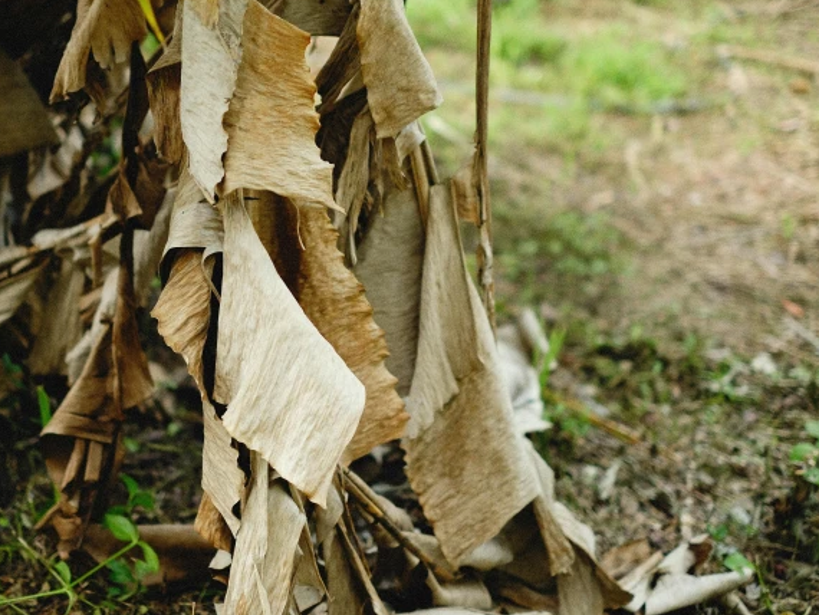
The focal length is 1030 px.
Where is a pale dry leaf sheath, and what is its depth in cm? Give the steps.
Position in the image: (461, 404)
Endpoints: (436, 186), (476, 545)
Span in pixels = sqrt((476 - 436)^2 + (545 - 186)^2) = 361 px
True span: about 37.3 cm
Depth = focal length * true span / span in pixels = 1030 * 37.3 / 361 = 106.4 cm
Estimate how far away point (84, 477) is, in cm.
111.8
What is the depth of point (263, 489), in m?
0.835
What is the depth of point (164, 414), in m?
1.418
